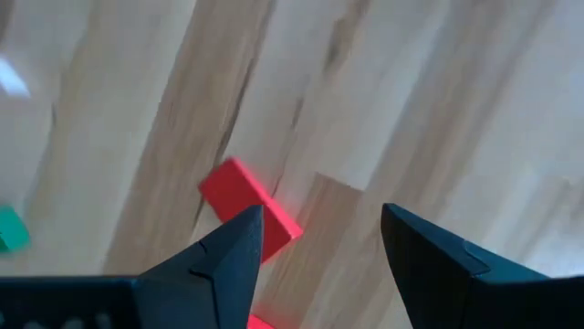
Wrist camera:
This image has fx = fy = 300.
how far is the green block at (13,228) in front of gripper along the direction its pointing
Tell me briefly. -> About 2.0 in along the axis.
What lateral offset separates the red block at (232,191) from the gripper's fingertips? Tell me briefly. -> Roughly 1.9 in left for the red block at (232,191).
The green block at (13,228), relative to the gripper: left side or right side? Tell me briefly. -> Confirmed: left.
How far forward until the jaws are level with the red block at (232,191)? Tell me briefly. -> Roughly 2.3 in ahead of the tips.
